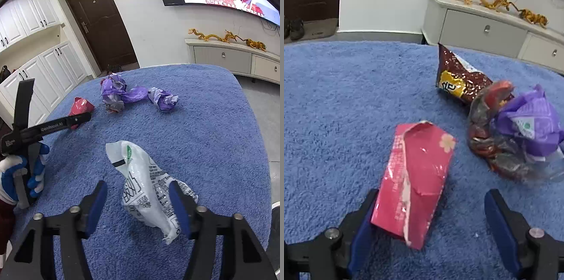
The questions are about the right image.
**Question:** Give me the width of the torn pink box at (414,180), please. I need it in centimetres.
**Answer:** 3.3

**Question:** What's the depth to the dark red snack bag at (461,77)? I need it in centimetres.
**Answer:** 18.2

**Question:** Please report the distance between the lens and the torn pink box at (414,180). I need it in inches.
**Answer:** 4.2

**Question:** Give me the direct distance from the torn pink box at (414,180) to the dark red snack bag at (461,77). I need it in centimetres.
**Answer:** 11.5

